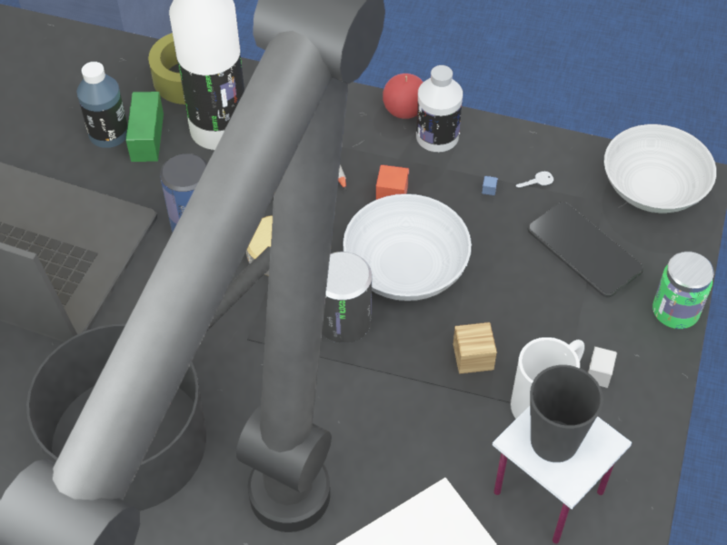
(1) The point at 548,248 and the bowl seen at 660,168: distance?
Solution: ~0.23m
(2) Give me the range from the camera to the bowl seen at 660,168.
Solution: ~1.77m
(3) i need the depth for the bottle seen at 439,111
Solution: ~1.72m
